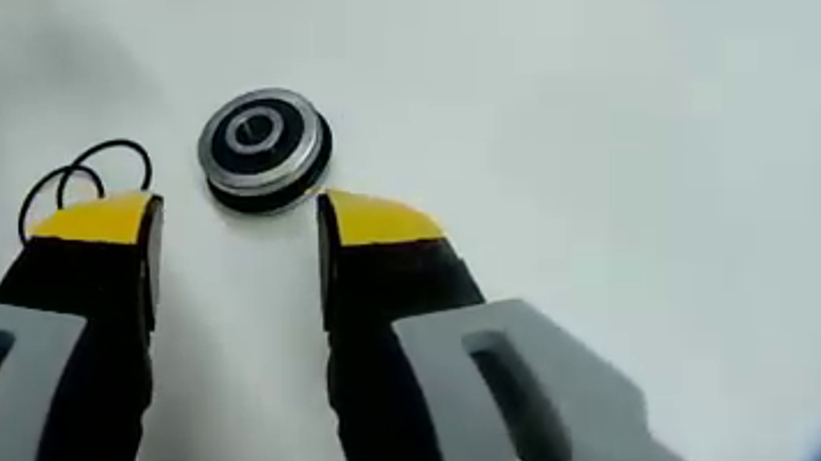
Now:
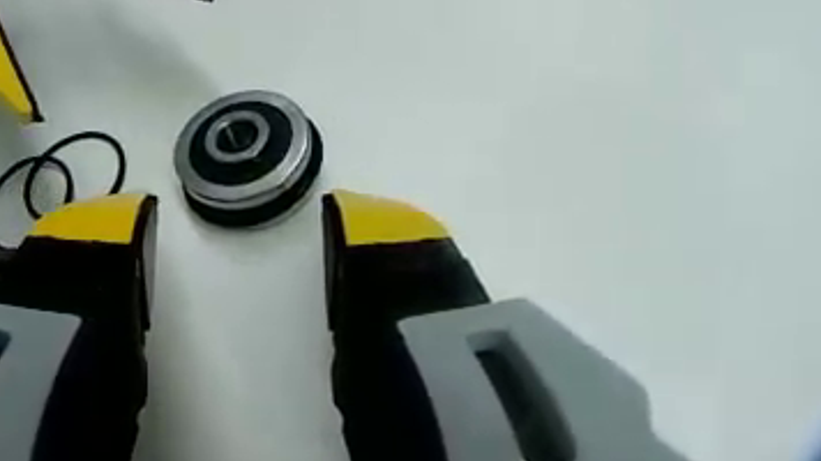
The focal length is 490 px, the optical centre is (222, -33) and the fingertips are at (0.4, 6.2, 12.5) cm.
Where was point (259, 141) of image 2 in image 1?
[274, 134]
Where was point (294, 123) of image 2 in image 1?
[305, 117]
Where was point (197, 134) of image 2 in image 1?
[218, 130]
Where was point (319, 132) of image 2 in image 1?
[328, 125]
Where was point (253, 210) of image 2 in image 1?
[270, 196]
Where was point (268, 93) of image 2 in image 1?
[281, 90]
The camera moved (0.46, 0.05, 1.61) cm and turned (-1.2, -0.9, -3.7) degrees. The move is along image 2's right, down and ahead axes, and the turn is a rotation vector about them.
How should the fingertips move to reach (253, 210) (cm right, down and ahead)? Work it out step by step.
In image 1: (270, 196)
Lens distortion: too large to triangulate
Depth by eye ≈ 12.3 cm
Right of the camera ≈ 0.9 cm
Down from the camera ≈ 6.7 cm
Offset = (right, down, depth) - fingertips = (0.9, 6.7, 12.3) - (0.4, 6.2, 12.5) = (0.5, 0.5, -0.2) cm
Between the fingers? yes
